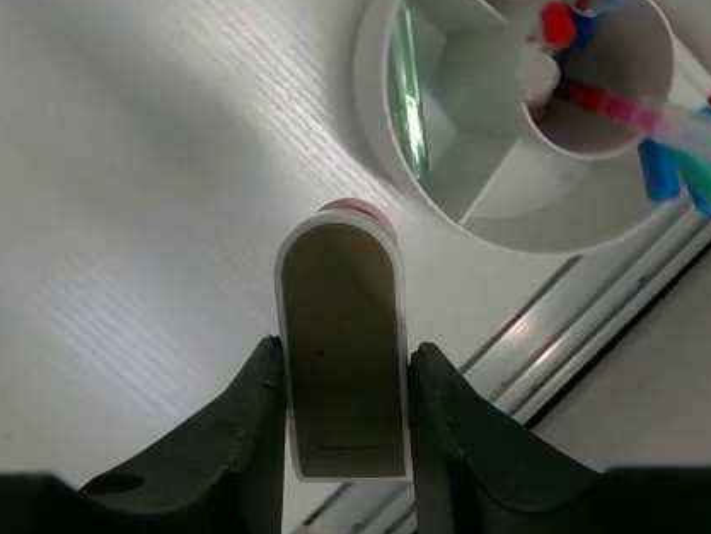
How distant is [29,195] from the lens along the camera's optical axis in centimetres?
32.5

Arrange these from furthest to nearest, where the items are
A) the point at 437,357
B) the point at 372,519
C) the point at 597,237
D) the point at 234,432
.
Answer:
the point at 372,519
the point at 597,237
the point at 437,357
the point at 234,432

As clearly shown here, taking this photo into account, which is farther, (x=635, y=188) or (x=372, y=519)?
(x=372, y=519)

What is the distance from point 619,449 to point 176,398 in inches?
10.18

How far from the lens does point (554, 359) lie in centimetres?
42.7

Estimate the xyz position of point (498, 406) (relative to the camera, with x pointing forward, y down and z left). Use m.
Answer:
(0.421, 0.088, -0.090)

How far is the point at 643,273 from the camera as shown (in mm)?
427

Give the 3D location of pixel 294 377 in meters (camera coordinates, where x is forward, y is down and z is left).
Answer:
(0.141, 0.023, 0.013)

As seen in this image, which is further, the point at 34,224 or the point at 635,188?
the point at 34,224

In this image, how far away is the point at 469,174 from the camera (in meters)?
0.280

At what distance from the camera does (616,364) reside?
1.468 ft

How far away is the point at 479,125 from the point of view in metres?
0.286

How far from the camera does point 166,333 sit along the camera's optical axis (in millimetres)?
355

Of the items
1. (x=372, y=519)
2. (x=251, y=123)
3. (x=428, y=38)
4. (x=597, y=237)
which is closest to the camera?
(x=597, y=237)

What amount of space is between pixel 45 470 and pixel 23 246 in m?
0.124

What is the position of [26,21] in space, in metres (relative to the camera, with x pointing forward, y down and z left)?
(0.305, -0.112, 0.151)

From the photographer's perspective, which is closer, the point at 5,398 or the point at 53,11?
the point at 53,11

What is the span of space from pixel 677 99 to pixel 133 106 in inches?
9.56

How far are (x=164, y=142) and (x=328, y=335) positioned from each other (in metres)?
0.223

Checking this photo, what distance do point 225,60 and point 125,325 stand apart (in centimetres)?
14.4

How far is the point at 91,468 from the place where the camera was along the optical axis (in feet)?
1.206

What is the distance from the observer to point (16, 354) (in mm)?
344

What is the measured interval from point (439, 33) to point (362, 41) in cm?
3.9
